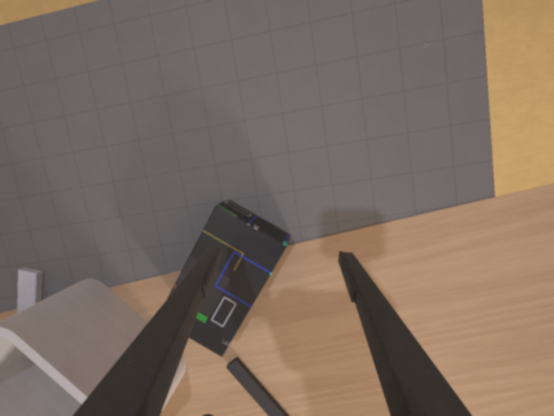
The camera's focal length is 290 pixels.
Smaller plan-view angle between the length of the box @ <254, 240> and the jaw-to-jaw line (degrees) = 62°
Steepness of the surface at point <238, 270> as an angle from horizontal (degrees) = 0°
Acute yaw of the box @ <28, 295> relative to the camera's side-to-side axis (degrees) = 81°
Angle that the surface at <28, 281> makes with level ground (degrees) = 0°
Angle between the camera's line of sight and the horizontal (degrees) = 80°
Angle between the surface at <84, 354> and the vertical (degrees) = 0°
